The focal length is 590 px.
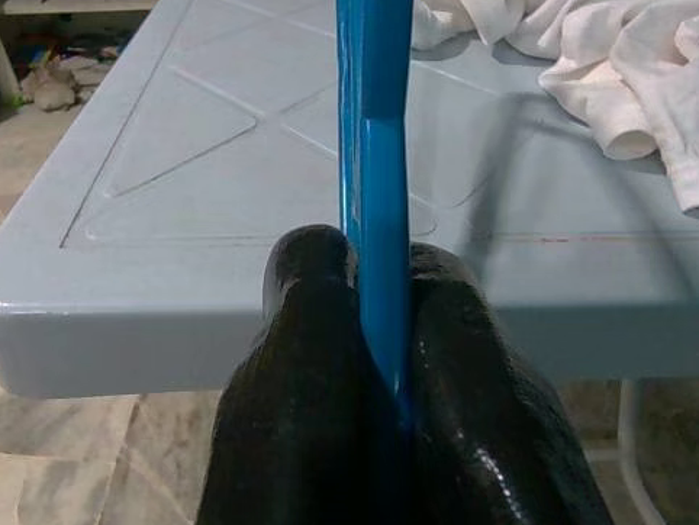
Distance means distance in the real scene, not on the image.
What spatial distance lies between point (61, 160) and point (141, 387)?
0.11 metres

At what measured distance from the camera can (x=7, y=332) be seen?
18.8 centimetres

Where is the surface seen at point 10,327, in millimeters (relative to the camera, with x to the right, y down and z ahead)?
(-110, 21, 186)

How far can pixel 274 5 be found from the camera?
448 millimetres

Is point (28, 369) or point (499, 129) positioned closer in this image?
point (28, 369)

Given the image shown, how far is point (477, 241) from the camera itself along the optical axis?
21.5 centimetres

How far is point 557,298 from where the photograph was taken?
19.5 centimetres

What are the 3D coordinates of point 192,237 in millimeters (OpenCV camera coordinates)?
(-57, -9, 211)

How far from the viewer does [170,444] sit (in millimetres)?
988

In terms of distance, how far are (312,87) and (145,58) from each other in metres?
0.12

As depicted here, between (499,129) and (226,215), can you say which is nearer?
(226,215)

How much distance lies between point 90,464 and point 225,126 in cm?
86.6

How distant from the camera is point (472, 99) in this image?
30.9 centimetres

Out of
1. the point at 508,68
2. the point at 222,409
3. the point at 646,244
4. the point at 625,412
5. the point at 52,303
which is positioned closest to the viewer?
the point at 222,409

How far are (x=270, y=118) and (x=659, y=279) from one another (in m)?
0.18

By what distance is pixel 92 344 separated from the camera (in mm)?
193

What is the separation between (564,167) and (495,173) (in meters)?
0.03

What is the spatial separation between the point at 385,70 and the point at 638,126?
209mm

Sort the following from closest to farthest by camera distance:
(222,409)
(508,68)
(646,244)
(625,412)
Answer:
1. (222,409)
2. (646,244)
3. (508,68)
4. (625,412)

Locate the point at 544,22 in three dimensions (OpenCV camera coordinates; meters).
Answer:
(0.111, -0.138, 0.332)

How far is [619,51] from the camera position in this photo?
0.882ft

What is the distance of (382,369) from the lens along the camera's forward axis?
0.07m

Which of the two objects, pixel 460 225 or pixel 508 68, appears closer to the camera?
pixel 460 225
